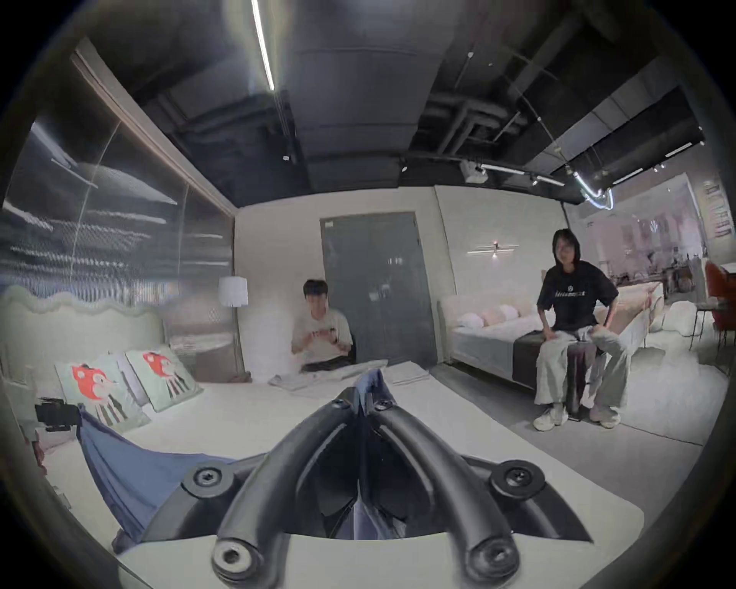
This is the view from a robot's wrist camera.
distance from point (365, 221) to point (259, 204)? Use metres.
around 1.73 m
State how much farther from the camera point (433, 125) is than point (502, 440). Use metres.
around 2.37 m
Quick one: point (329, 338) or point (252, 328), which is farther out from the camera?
point (252, 328)
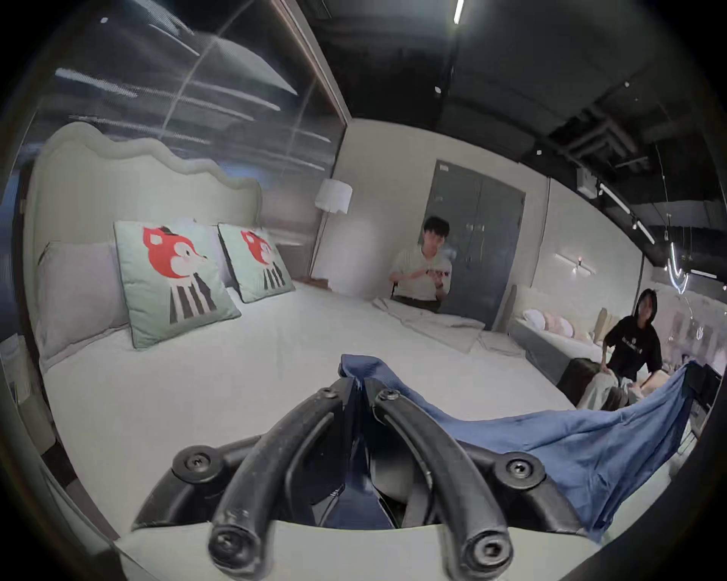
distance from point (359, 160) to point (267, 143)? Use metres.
around 1.71 m
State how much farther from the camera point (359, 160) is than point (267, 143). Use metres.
around 1.39 m
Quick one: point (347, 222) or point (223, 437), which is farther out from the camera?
point (347, 222)
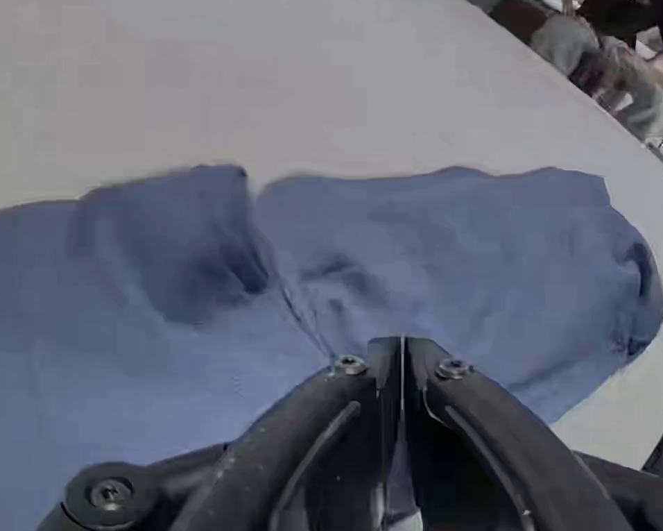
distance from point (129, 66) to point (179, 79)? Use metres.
around 0.04 m
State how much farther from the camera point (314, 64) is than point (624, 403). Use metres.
around 0.11 m
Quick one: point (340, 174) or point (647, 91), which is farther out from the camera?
point (647, 91)
